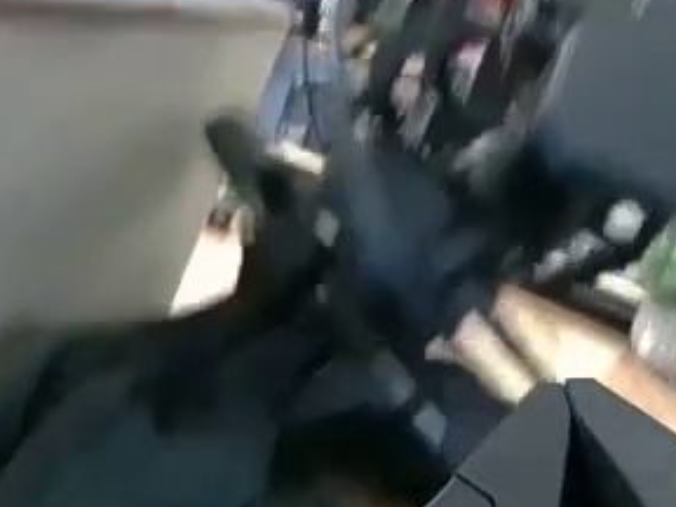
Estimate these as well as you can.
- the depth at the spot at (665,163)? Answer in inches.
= 8.5
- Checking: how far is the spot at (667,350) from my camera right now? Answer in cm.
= 72.6
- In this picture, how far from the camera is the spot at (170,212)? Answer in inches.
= 12.4
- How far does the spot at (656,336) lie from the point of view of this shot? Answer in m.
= 0.733
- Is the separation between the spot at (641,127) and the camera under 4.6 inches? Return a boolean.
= False
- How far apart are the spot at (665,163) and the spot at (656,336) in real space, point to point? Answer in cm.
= 57.5
